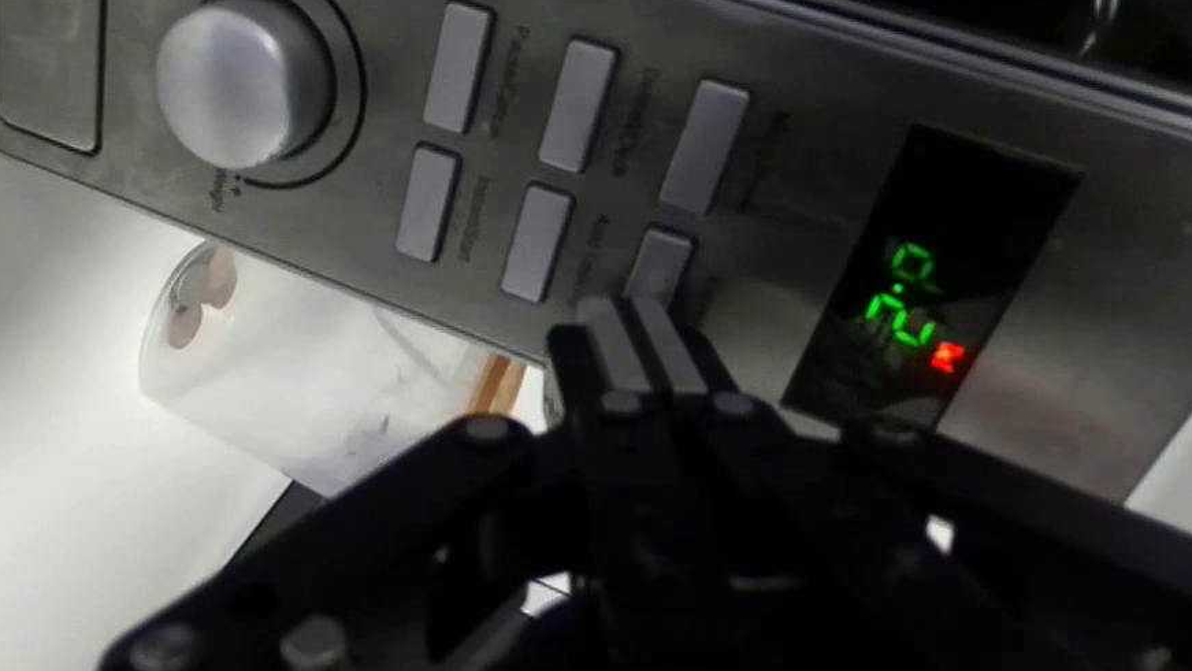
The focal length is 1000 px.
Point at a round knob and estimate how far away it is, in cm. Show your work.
Position in the image: (241, 80)
Edges: (167, 124), (320, 39)
Size in pixels = √((320 − 167)² + (124 − 39)²) = 175 px
True size ≈ 3.4 cm
Distance = focal length × true size / size in pixels = 1000 × 3.4 / 175 = 19.4 cm
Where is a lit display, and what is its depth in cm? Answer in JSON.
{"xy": [925, 282], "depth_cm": 16.4}
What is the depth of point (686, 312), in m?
0.18
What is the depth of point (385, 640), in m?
0.10
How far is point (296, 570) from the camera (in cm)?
9.8
